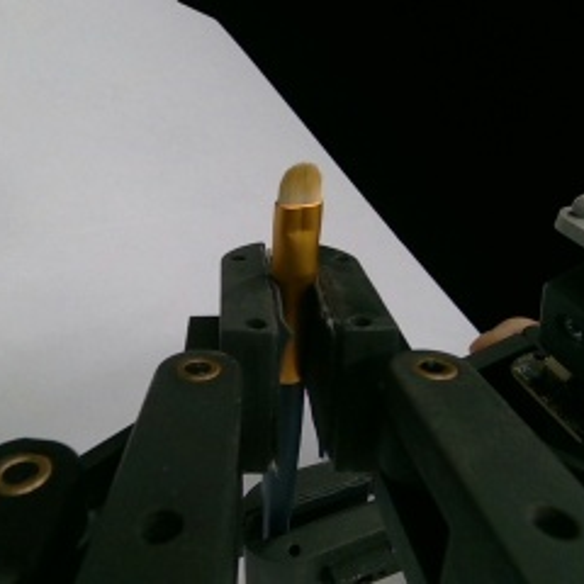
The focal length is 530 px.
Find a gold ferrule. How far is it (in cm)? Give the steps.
Pixel: (298, 217)
Opposite edges: (285, 383), (298, 206)
Apparent span = √((298 − 285)² + (383 − 206)²) = 177 px
Real span ≈ 3.4 cm
Depth = focal length × real span ÷ apparent span = 530 × 3.4 ÷ 177 = 10.2 cm
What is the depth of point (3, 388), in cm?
17.7
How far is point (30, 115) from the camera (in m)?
0.266
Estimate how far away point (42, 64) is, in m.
0.298
